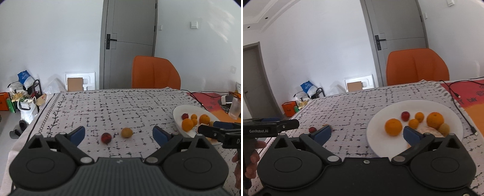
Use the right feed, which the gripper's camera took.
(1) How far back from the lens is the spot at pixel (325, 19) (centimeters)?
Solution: 141.0 cm or so.
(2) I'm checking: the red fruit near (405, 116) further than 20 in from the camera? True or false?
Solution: false
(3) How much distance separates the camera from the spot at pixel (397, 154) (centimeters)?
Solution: About 19.1 cm from the camera.
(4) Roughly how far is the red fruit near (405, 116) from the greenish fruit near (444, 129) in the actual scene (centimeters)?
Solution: Close to 10.6 cm.
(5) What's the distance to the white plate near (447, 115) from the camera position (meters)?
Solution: About 0.209 m from the camera.
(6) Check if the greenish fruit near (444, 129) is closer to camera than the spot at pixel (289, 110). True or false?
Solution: true
